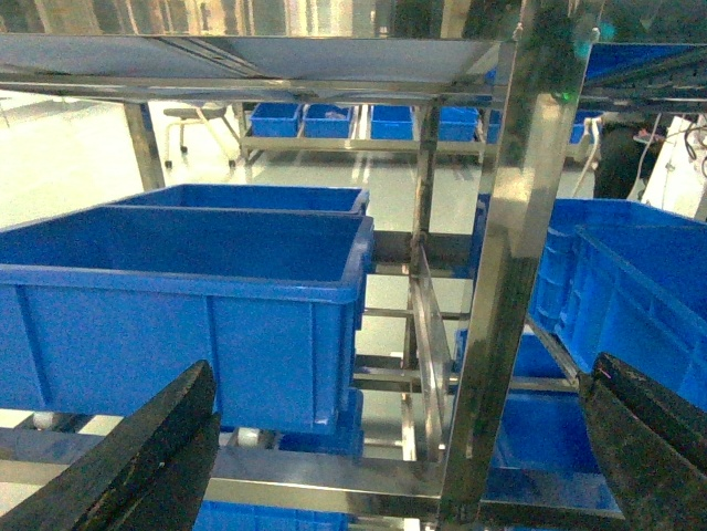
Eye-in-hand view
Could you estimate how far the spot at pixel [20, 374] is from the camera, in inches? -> 18 inches
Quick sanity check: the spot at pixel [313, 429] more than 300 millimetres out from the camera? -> yes
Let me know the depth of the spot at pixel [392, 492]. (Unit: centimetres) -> 41 centimetres
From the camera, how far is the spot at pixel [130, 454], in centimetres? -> 7 centimetres
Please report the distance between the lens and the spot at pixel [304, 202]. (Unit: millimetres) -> 1024 millimetres
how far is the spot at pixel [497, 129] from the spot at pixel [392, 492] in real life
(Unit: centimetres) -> 33 centimetres
